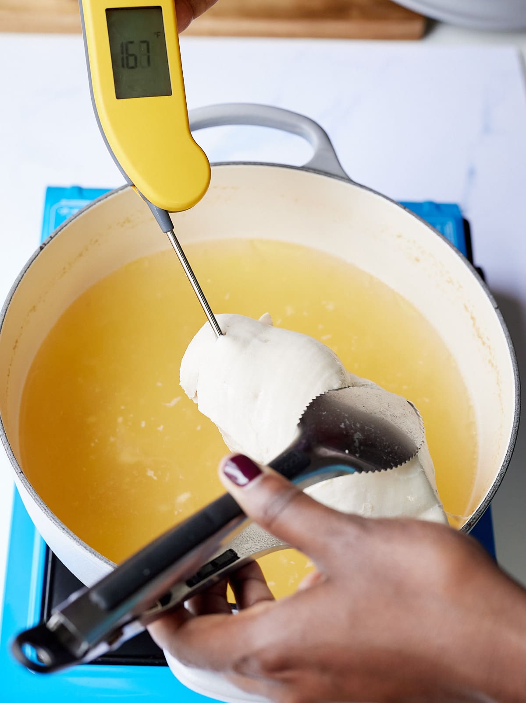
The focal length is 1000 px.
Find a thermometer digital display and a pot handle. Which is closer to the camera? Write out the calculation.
Thermometer digital display: at (138, 52), depth ≈ 48.6 cm
Pot handle: at (276, 122), depth ≈ 59.4 cm
Comparison: 48.6 < 59.4
Answer: thermometer digital display
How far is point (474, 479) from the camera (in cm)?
58.5
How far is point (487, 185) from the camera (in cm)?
74.6
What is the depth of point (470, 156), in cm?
75.6
